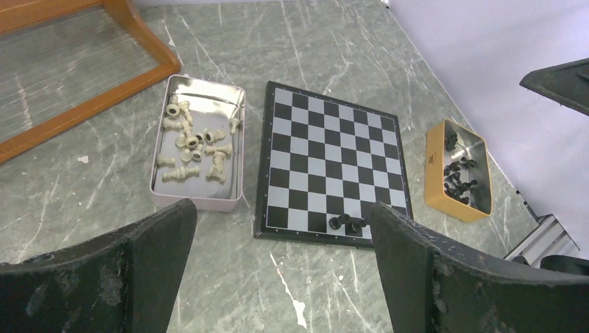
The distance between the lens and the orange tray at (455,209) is 0.565 m.
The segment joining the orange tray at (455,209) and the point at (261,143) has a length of 0.385 m.
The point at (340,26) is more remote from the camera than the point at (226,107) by 0.212 m.
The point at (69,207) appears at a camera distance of 0.368 m.
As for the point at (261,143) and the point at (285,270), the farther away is the point at (261,143).
